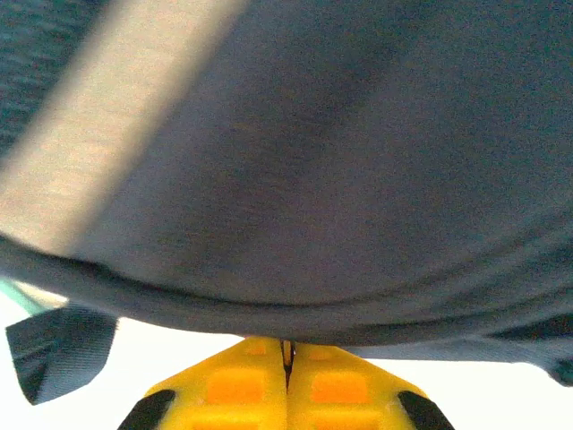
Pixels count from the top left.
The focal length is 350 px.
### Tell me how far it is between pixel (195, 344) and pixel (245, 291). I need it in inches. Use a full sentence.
Measured point to point, pixel (195, 344) and pixel (245, 291) are 4.0 in apart.

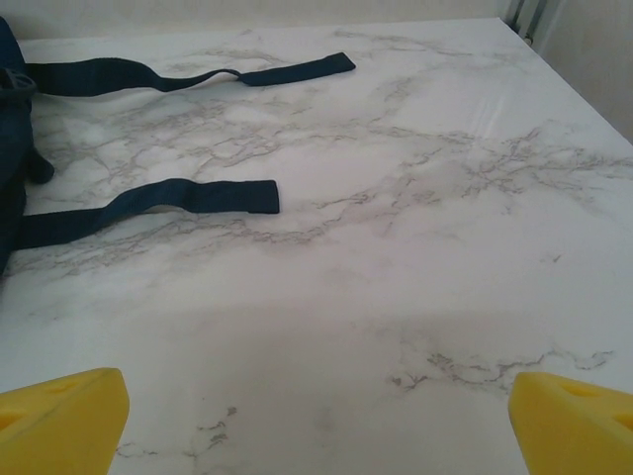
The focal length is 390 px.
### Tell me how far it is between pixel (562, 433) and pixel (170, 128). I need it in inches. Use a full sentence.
Measured point to point, pixel (562, 433) and pixel (170, 128) are 10.5 in apart.

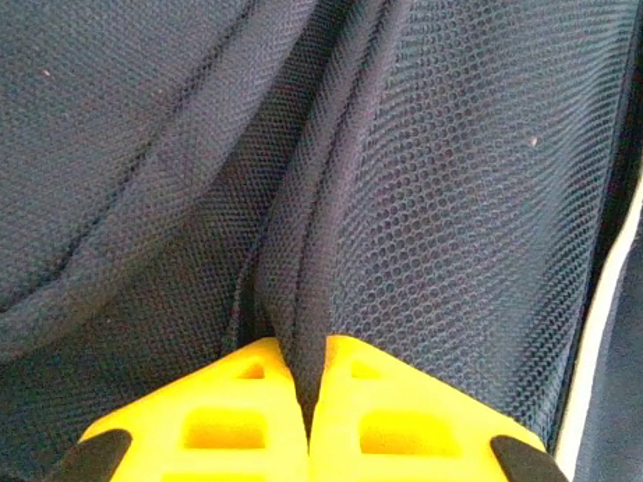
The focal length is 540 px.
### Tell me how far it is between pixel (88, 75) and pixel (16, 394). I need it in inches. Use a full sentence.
Measured point to point, pixel (88, 75) and pixel (16, 394) are 2.1 in apart.

